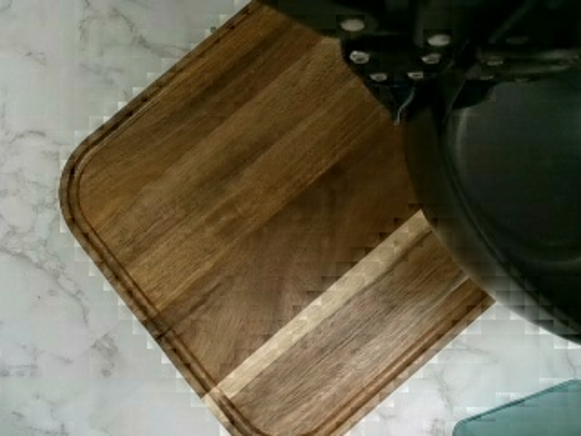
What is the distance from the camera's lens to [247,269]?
45.1 cm

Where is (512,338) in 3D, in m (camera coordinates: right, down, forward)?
(0.176, 0.096, 0.441)

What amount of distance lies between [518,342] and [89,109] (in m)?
0.401

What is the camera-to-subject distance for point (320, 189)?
455 millimetres

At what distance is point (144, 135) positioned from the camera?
472 millimetres

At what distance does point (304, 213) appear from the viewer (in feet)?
1.487

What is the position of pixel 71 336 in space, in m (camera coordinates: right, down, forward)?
(-0.179, 0.097, 0.467)

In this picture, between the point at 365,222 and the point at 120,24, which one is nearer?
the point at 365,222

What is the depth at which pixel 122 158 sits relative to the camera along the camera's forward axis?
471 millimetres

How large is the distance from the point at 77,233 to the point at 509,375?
367 mm

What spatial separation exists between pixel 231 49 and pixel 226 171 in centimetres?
10.5

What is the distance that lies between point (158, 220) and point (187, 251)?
0.116ft

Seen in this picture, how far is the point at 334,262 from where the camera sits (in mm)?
447

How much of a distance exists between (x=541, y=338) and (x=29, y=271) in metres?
0.420

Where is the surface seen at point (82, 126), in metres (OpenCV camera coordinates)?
(-0.175, -0.078, 0.480)

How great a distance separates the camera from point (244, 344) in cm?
44.5

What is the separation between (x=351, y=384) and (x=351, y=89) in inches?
9.37

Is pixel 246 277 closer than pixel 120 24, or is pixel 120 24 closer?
pixel 246 277

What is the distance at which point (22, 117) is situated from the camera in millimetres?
485

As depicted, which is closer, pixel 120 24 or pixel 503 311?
pixel 503 311

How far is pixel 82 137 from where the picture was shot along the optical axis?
47.9 cm
